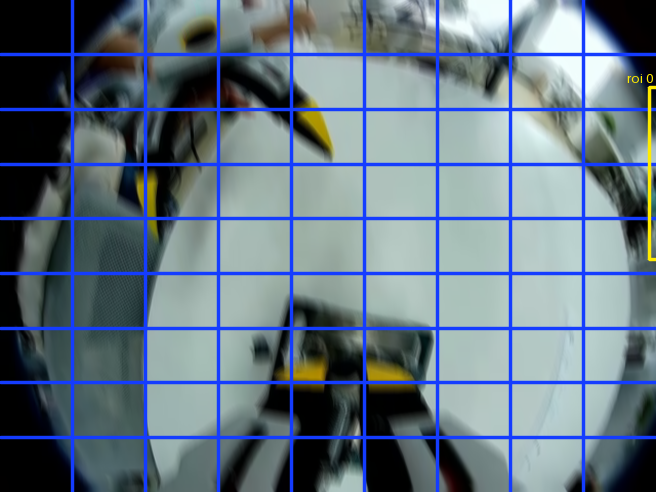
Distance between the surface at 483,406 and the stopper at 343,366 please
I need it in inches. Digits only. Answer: 7.8
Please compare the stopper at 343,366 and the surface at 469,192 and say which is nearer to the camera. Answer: stopper at 343,366
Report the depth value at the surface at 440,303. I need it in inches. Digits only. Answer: 7.6
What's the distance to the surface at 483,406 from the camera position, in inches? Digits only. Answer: 6.4
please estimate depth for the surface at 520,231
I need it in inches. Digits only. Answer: 8.5
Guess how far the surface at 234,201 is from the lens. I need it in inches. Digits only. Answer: 8.7
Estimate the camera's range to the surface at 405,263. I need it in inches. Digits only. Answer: 8.0
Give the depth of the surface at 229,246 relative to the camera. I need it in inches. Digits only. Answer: 8.2
